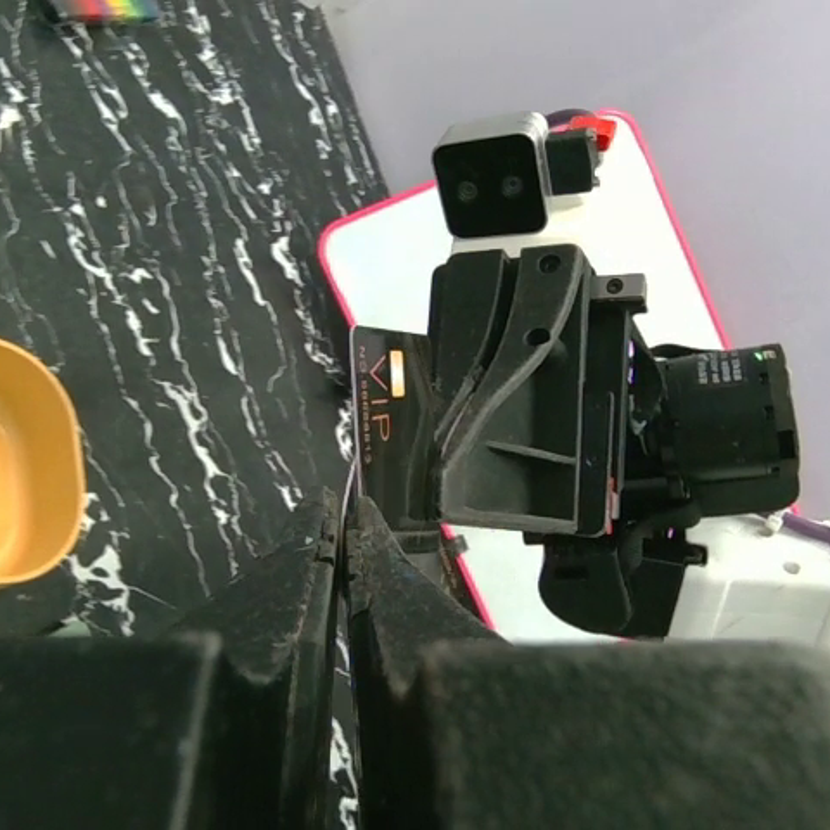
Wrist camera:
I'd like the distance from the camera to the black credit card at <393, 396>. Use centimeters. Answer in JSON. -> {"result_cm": 18.3}
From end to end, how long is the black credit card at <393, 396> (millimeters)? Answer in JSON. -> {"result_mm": 51}
